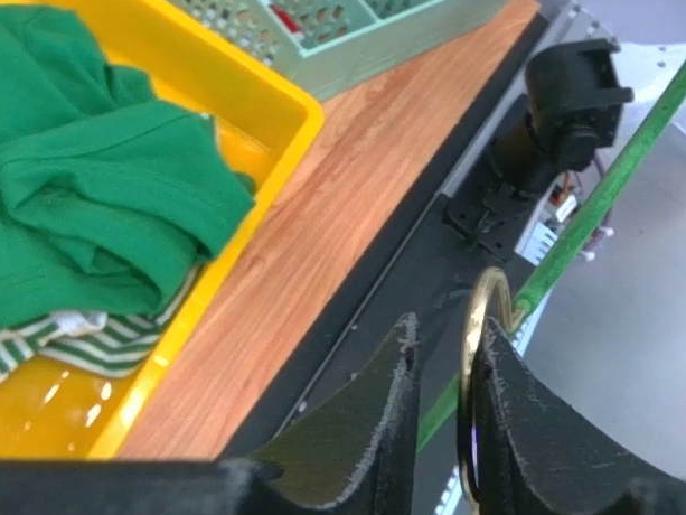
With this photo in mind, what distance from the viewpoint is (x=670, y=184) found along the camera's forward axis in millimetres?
769

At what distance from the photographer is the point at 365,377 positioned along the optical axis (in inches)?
4.32

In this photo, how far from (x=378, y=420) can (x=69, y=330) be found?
35.8 centimetres

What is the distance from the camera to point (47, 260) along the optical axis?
400 mm

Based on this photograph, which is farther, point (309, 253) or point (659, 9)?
point (659, 9)

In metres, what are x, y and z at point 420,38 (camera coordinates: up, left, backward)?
(0.198, -0.071, -0.652)

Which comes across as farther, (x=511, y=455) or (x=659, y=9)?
(x=659, y=9)

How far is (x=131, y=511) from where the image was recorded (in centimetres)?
3.5

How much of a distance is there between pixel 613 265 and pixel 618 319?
0.189 feet

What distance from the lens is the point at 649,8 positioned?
0.788m

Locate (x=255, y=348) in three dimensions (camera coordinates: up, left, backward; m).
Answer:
(-0.061, 0.056, -0.503)

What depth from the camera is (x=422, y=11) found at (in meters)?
0.591

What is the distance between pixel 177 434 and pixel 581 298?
367 mm

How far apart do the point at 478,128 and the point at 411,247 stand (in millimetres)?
171

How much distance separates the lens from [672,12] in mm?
780

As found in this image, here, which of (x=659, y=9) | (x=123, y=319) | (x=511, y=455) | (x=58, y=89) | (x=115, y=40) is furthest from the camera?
(x=659, y=9)

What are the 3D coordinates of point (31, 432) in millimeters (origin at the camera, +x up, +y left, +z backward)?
(-96, 168, -428)

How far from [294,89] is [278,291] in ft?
0.476

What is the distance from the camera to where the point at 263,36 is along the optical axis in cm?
53.6

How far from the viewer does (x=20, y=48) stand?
41.9 centimetres

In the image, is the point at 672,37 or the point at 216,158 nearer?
the point at 216,158

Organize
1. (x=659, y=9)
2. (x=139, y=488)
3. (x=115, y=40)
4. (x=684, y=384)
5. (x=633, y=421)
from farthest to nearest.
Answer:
(x=659, y=9), (x=684, y=384), (x=633, y=421), (x=115, y=40), (x=139, y=488)

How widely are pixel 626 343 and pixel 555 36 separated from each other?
1.226 feet
